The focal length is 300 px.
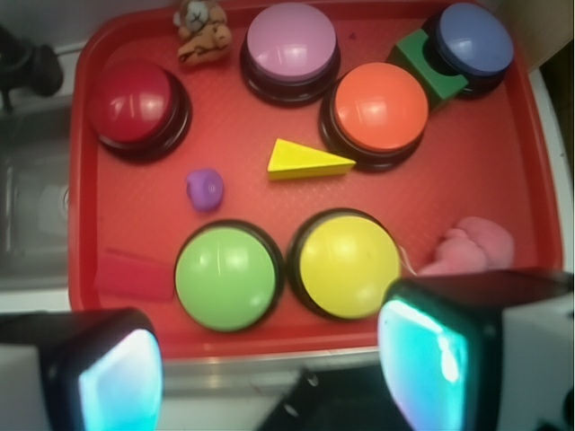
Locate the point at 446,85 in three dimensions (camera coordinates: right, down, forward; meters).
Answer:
(0.137, -0.106, 0.224)

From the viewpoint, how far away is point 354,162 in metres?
0.22

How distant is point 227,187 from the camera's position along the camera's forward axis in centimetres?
24.8

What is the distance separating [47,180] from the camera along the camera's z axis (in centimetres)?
25.7

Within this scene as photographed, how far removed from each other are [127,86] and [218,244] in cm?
14.4

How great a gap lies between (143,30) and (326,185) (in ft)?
0.72

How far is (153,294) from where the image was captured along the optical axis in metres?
0.23

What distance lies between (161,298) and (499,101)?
345mm

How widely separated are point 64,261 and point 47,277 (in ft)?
0.07

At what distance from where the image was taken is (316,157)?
217 millimetres

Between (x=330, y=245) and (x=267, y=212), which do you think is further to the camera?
(x=267, y=212)

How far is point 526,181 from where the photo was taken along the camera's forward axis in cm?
24.6

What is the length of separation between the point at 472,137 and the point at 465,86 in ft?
0.15

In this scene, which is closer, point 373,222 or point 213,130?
point 373,222

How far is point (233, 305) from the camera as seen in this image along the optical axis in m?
0.20

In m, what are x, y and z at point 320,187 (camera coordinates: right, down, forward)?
(0.039, -0.027, 0.247)

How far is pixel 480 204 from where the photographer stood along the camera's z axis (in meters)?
0.24

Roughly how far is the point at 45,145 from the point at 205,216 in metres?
0.17

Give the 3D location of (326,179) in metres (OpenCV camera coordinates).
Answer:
(0.045, -0.034, 0.247)

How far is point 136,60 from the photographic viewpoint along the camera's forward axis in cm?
23.1

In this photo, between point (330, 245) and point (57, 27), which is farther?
point (57, 27)
